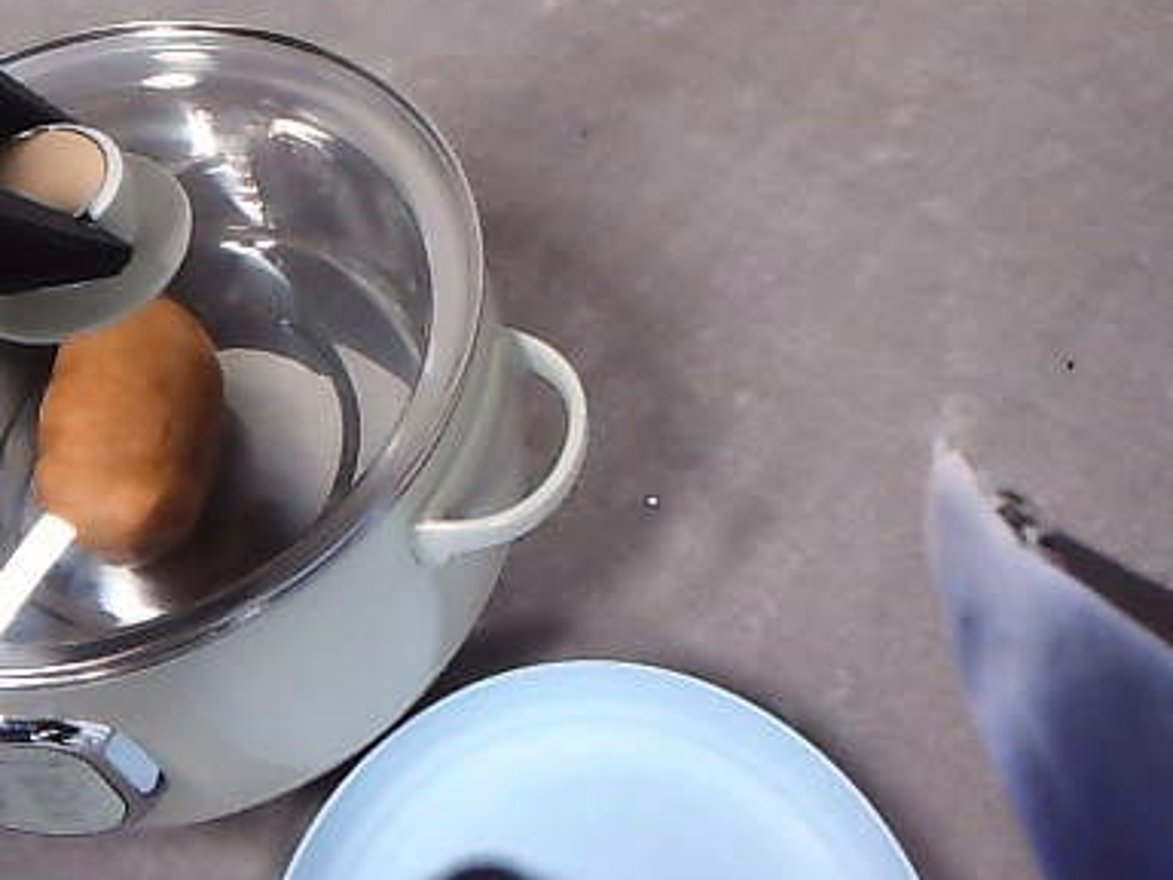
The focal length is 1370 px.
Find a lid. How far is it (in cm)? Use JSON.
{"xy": [328, 273], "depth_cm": 52.0}
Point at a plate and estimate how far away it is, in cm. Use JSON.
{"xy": [646, 814], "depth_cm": 7.9}
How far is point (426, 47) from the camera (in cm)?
67.3
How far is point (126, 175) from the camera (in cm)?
38.1
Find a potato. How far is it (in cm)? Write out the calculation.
Pixel: (129, 417)
Edge pixels: (39, 422), (219, 439)
Size in the image = √((219 - 39)² + (439 - 422)²) = 181 px
Actual size ≈ 5.7 cm
Distance = focal length × actual size / size in the image = 1370 × 5.7 / 181 = 43.1 cm
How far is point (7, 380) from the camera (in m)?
0.52
